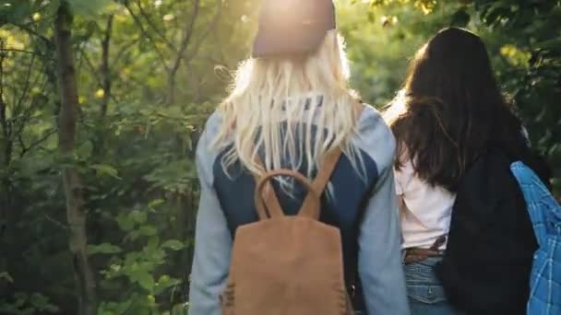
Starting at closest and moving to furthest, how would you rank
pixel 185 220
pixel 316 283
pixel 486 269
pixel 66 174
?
pixel 316 283 < pixel 486 269 < pixel 66 174 < pixel 185 220

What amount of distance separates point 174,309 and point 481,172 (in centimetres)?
182

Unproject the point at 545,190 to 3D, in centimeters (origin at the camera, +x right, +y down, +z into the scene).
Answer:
(90, 11, 348)

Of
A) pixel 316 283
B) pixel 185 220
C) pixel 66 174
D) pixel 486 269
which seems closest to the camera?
pixel 316 283

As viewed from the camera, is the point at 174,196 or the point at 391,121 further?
the point at 174,196

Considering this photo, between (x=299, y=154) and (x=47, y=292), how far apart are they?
10.7 ft

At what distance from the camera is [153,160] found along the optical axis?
5594mm

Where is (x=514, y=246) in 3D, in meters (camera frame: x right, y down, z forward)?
(0.79, 0.30, 3.47)

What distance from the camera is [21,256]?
5699 mm

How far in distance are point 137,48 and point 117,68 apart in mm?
440

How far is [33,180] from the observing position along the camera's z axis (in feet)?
16.5

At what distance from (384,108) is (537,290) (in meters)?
1.09

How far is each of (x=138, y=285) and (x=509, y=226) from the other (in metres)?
2.19

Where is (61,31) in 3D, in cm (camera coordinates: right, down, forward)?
(-94, -54, 436)

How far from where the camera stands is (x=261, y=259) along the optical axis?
9.22 feet

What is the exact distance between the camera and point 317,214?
9.31 feet

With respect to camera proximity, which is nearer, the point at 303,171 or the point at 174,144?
the point at 303,171

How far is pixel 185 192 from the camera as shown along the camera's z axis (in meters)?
5.05

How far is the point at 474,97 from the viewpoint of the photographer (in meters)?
3.64

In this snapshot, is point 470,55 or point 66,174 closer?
point 470,55

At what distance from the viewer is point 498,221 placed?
346cm

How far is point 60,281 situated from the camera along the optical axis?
580 centimetres

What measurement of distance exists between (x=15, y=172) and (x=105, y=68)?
186 centimetres
